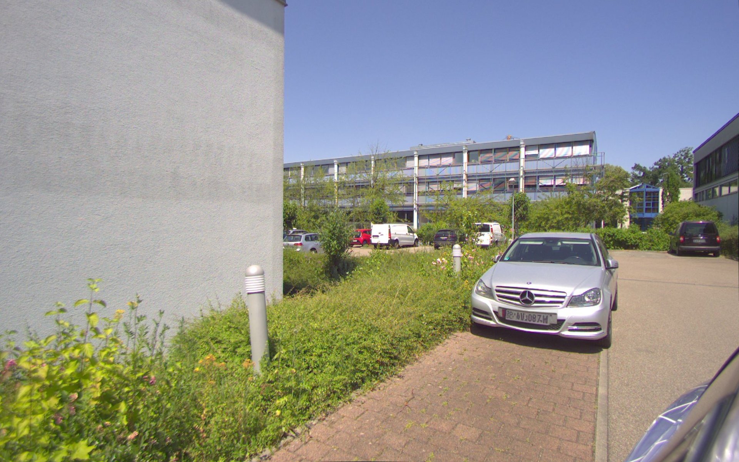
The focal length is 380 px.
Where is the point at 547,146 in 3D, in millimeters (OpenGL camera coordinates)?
(18269, 7653, -38101)

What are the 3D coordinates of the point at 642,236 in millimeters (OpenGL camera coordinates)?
(17848, -590, -24544)

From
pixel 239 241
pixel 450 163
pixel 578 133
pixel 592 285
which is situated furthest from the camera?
pixel 450 163

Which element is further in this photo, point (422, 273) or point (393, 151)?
point (393, 151)

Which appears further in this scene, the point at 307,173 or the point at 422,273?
the point at 307,173

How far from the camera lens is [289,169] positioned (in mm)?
57046

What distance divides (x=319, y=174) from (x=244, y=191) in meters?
40.0

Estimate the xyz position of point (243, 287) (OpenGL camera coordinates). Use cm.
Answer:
(-249, -120, -788)

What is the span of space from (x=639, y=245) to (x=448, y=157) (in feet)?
73.2

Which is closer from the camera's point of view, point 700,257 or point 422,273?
point 422,273

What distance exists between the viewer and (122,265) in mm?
6024

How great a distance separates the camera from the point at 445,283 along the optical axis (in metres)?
6.91

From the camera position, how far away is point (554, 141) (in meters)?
37.8

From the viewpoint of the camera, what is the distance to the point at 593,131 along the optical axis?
3564cm

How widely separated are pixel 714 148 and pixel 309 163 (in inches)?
1633

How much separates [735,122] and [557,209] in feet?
53.2

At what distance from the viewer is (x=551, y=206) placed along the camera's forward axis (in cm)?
2849

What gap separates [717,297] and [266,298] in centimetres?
1415

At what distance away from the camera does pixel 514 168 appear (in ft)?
128

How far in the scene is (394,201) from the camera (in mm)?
39187

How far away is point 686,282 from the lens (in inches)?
422

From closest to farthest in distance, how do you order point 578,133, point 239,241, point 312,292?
point 239,241
point 312,292
point 578,133

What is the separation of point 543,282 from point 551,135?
123 ft
